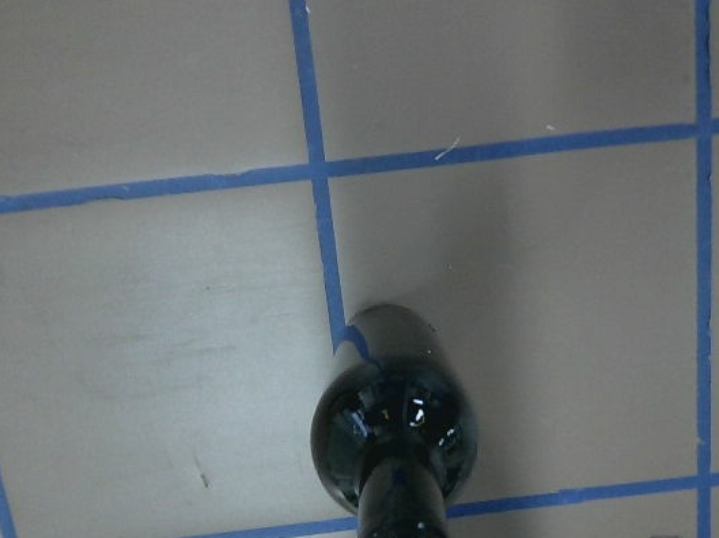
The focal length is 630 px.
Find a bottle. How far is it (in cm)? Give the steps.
Position in the image: (393, 431)
Endpoints: (326, 489), (476, 437)
Size in pixels = sqrt((476 - 326)**2 + (489 - 437)**2) = 159 px
True size ~ 6.6 cm
Distance = focal length * true size / size in pixels = 630 * 6.6 / 159 = 26.2 cm
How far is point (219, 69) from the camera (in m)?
0.374
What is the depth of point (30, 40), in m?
0.366
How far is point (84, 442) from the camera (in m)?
0.418
